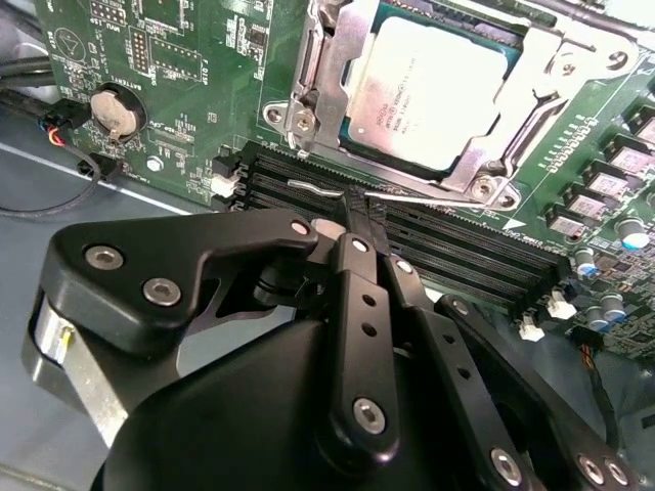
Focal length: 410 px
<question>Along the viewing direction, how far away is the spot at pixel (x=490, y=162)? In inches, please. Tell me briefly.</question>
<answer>The spot at pixel (x=490, y=162) has a depth from the camera of 5.6 in.</answer>
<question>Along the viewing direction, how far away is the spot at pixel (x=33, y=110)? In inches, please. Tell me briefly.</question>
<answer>The spot at pixel (x=33, y=110) has a depth from the camera of 8.0 in.</answer>
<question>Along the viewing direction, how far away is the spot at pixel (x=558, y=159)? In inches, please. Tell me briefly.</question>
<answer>The spot at pixel (x=558, y=159) has a depth from the camera of 5.4 in.</answer>
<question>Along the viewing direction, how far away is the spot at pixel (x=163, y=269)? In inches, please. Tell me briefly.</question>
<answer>The spot at pixel (x=163, y=269) has a depth from the camera of 2.9 in.</answer>
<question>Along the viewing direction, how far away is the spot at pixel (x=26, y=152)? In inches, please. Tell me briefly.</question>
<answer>The spot at pixel (x=26, y=152) has a depth from the camera of 7.7 in.</answer>
